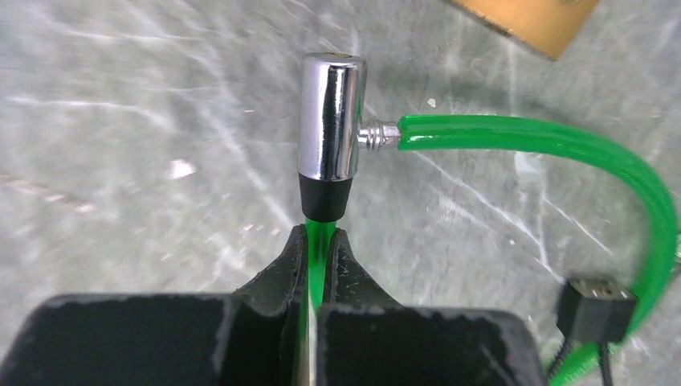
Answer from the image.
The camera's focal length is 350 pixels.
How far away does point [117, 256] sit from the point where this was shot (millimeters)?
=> roughly 217 millimeters
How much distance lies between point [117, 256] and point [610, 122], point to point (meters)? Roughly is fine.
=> roughly 0.29 meters
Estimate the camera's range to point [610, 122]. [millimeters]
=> roughly 167 millimeters
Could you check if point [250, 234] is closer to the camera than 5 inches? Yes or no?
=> no
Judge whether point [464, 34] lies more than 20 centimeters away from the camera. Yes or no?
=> no
